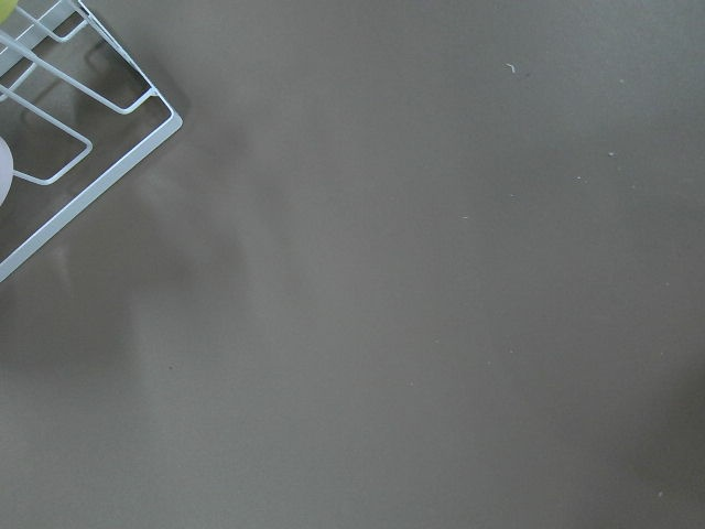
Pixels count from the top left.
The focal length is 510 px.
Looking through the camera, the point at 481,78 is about 33.9 cm away.
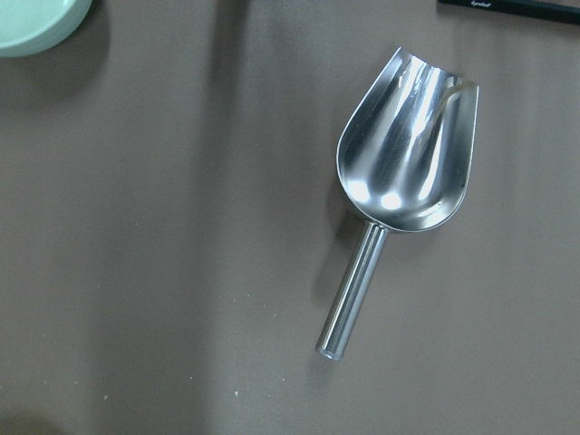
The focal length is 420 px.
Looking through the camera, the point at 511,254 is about 33.7 cm away.
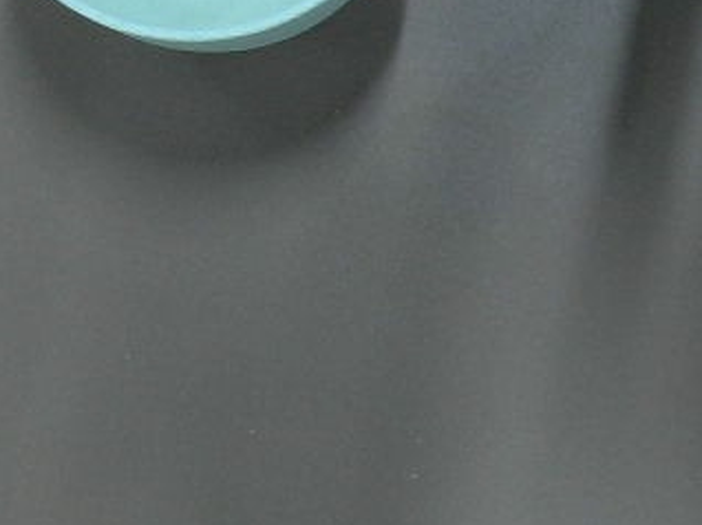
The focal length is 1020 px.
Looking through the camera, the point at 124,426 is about 35.0 cm away.
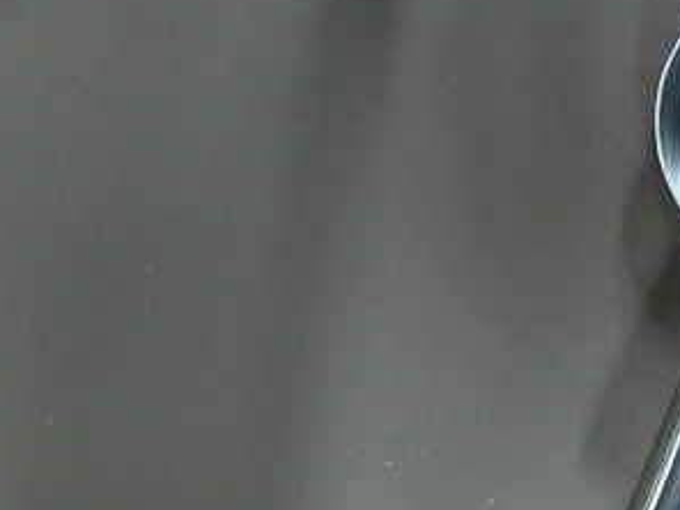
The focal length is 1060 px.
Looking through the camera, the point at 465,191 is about 32.8 cm away.
